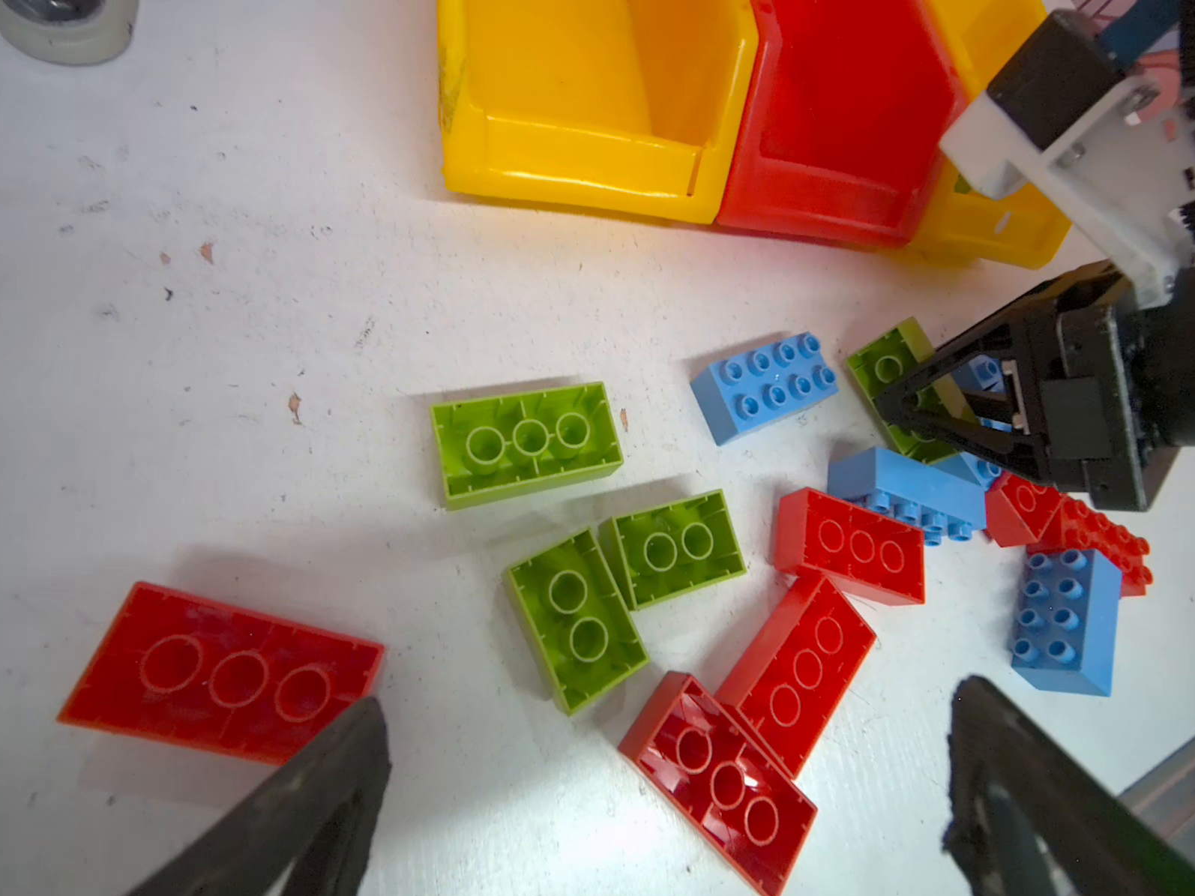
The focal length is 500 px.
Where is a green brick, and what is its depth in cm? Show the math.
Position in the image: (529, 442)
Edge pixels: (441, 457), (615, 431)
Span in the image = √((615 − 441)² + (457 − 431)²) = 176 px
Real span ≈ 6.3 cm
Distance from the camera = focal length × real span ÷ span in the image = 500 × 6.3 ÷ 176 = 17.9 cm
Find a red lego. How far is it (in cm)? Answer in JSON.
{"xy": [204, 676], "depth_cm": 13.2}
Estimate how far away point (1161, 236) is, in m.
0.166
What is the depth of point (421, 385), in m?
0.195
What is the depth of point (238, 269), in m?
0.185
